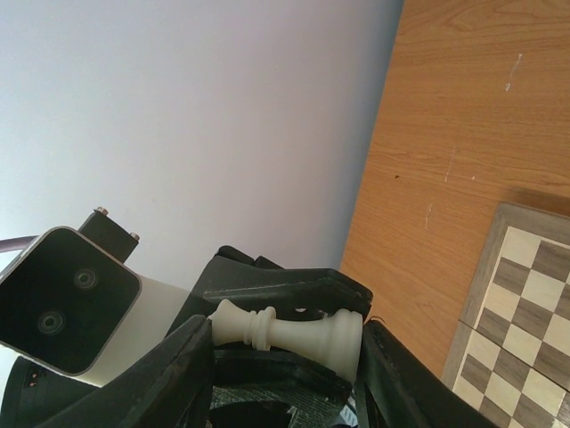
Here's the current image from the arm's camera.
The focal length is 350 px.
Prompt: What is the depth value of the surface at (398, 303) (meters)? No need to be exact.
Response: Close to 0.52 m.

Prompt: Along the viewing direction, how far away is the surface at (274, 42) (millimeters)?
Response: Around 547 mm.

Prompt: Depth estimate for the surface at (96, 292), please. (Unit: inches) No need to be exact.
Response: Approximately 5 in.

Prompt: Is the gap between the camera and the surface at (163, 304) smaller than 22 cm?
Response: yes

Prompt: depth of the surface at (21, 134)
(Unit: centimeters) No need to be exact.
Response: 46 cm or so.

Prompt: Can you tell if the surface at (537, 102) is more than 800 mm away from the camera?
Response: no

